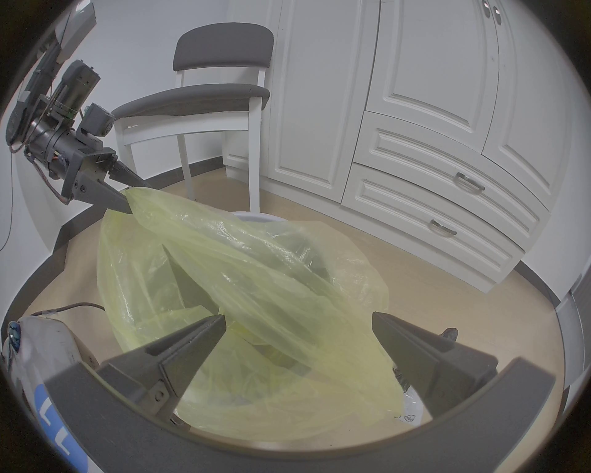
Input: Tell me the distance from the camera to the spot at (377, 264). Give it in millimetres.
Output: 515 mm
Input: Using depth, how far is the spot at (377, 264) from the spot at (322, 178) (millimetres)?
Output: 396 mm
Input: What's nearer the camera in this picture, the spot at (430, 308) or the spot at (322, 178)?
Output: the spot at (430, 308)
